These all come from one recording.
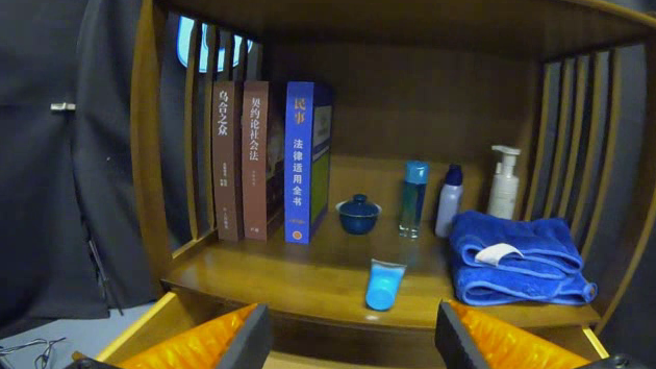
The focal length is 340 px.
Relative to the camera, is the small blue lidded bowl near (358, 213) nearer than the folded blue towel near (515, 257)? no
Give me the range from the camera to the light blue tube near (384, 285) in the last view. approx. 352 mm
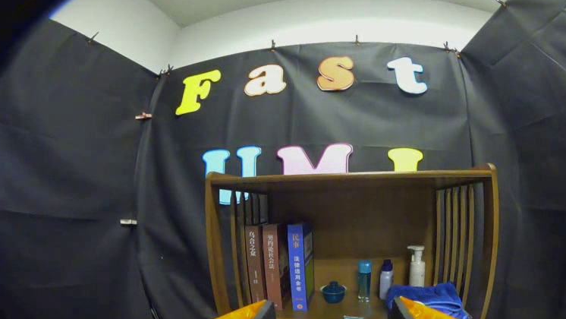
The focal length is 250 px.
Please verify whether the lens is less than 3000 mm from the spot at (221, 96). yes
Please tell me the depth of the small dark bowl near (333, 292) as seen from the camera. approx. 564 mm
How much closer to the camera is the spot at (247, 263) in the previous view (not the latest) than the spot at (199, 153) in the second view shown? 858 mm
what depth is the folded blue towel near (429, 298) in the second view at approx. 388 mm
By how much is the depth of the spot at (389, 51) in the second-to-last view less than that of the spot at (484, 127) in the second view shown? 341 mm
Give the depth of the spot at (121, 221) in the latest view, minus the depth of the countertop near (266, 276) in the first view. 702 mm
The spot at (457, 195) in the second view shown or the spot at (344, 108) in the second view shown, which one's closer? the spot at (457, 195) in the second view shown
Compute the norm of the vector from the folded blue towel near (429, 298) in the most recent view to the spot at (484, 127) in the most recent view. approx. 1005 mm
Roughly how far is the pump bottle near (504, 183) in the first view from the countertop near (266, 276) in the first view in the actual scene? approx. 390 mm
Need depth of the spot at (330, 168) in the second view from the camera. approx. 1087 mm
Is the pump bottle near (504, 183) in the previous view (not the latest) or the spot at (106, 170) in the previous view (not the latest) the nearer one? the pump bottle near (504, 183) in the previous view (not the latest)
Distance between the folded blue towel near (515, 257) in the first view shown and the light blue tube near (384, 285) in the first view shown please approx. 156 mm
